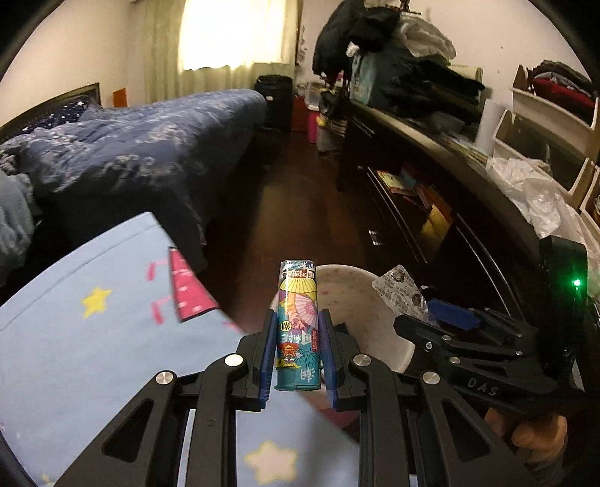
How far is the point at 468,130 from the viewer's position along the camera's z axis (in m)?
0.524

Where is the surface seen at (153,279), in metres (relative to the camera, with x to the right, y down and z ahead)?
(-0.168, 0.026, 0.234)

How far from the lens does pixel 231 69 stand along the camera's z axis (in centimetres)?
206.2

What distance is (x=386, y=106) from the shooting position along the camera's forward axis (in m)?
0.748

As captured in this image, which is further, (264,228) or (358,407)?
(264,228)

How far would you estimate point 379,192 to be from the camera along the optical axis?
80.2 centimetres

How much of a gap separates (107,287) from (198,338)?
0.151 m

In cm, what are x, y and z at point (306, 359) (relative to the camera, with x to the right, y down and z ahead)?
(0.5, 4.8, 10.0)

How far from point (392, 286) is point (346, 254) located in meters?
0.859

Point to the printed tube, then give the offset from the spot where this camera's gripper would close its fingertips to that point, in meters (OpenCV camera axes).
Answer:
(298, 325), offset (0.002, -0.001, -0.021)

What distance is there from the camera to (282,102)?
7.231 feet

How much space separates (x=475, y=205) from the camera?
0.327 m

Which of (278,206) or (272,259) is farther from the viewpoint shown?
(278,206)

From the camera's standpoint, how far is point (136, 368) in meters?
0.156

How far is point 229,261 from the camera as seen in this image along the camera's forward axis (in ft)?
3.036

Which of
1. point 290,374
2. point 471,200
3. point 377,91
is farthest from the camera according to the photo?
point 377,91

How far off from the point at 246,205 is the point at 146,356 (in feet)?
3.812

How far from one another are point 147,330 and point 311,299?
17.5cm
